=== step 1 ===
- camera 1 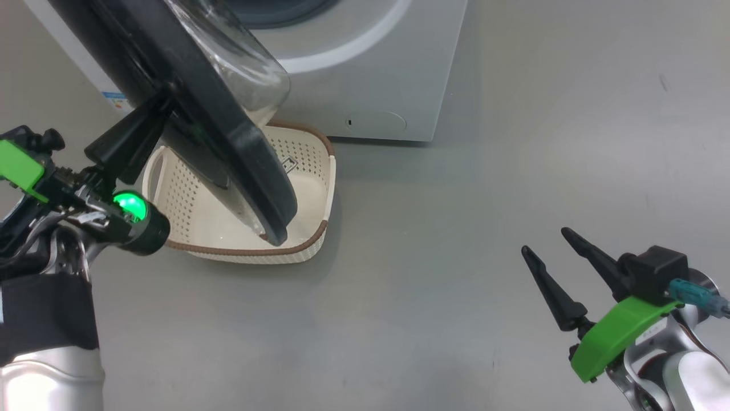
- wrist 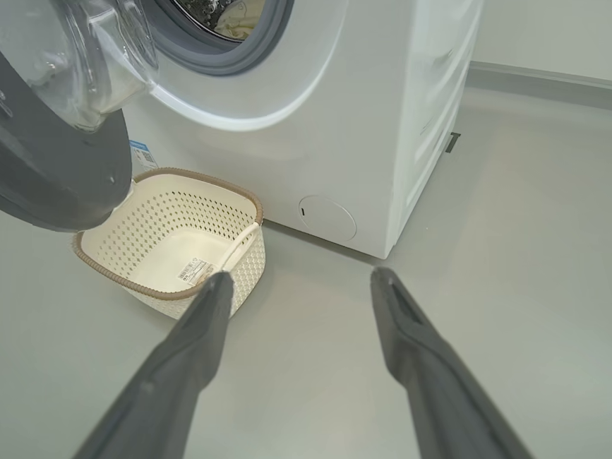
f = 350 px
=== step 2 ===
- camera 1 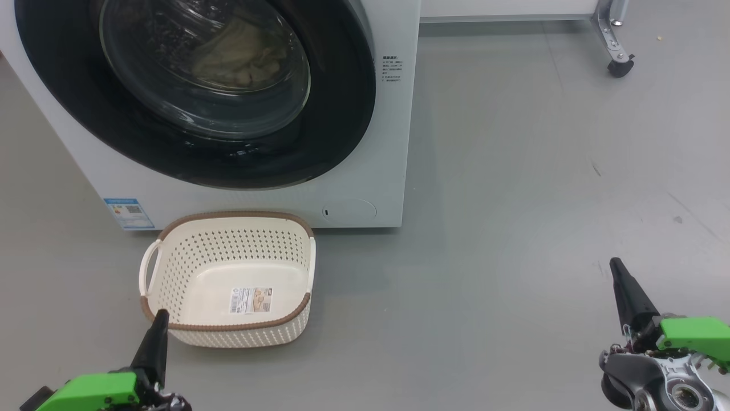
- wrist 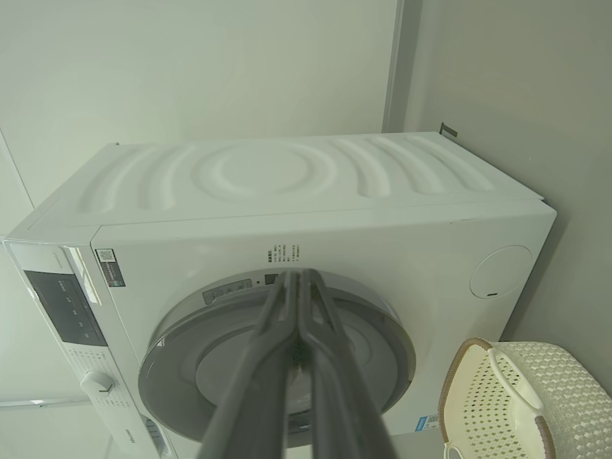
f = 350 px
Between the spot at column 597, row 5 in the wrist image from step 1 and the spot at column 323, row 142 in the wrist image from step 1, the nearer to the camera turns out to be the spot at column 323, row 142 in the wrist image from step 1.
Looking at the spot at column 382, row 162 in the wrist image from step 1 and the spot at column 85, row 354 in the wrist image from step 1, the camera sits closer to the spot at column 382, row 162 in the wrist image from step 1.
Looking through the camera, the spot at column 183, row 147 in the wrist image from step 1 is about 64.6 centimetres away.
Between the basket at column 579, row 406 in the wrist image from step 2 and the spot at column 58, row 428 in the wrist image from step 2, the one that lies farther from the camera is the spot at column 58, row 428 in the wrist image from step 2.
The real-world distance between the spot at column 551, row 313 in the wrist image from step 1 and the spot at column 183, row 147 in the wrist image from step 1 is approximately 67.0 centimetres.
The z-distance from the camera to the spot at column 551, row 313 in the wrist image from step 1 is 52.9 centimetres.
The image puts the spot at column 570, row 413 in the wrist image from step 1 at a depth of 43.6 centimetres.
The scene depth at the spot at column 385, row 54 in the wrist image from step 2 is 95.9 centimetres.
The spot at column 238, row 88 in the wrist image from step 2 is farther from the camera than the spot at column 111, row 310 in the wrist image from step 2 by 43.5 centimetres.
